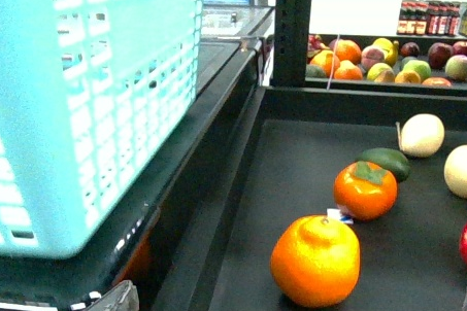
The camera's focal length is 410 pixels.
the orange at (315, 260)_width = 95 millimetres
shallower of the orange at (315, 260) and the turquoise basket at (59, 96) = The turquoise basket
